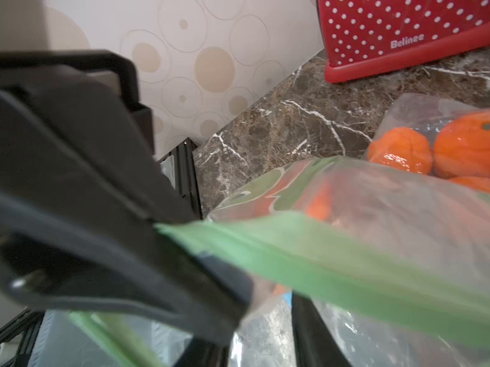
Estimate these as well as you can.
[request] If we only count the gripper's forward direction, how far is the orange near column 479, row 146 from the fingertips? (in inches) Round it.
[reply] Approx. 5in
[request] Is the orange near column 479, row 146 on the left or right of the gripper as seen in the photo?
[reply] Right
